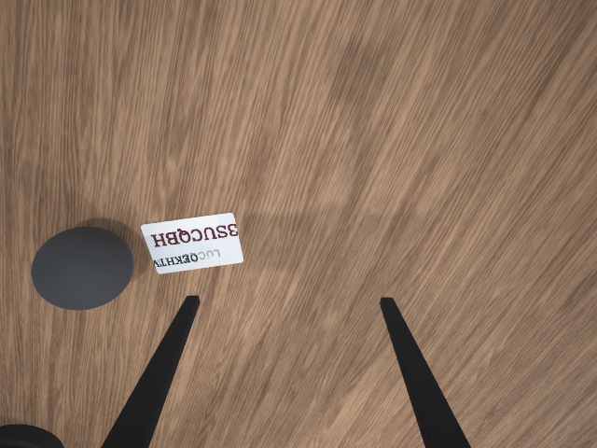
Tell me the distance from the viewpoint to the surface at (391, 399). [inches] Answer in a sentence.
The distance between the camera and the surface at (391, 399) comes out to 15.6 inches.

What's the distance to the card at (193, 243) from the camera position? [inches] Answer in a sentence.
From the viewpoint of this photo, the card at (193, 243) is 11.0 inches away.

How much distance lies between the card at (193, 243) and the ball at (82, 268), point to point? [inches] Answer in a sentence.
Taking depth into account, the card at (193, 243) and the ball at (82, 268) are 3.5 inches apart.

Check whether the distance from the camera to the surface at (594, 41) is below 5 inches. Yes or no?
no

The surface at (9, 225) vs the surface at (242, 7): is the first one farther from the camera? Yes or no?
yes

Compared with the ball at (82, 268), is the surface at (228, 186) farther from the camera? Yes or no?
yes

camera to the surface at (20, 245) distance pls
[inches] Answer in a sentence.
The distance from the camera to the surface at (20, 245) is 10.5 inches.

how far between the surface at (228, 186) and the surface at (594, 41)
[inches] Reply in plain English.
Straight-line distance, the surface at (228, 186) to the surface at (594, 41): 12.8 inches.

